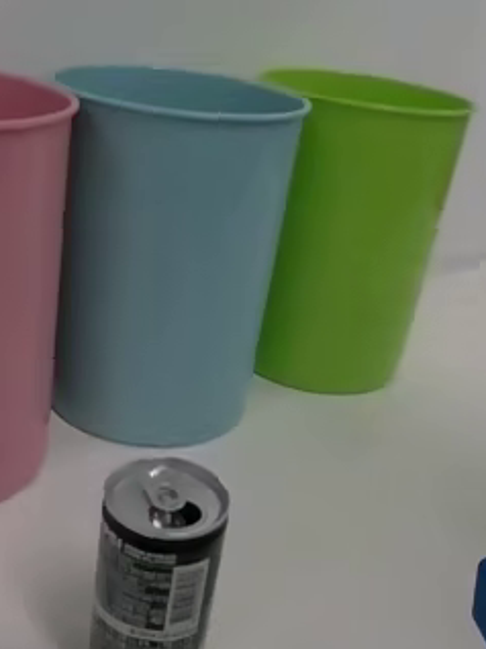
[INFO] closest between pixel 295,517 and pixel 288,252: pixel 295,517
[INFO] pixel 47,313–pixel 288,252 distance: 21 cm
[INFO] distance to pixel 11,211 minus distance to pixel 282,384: -26 cm
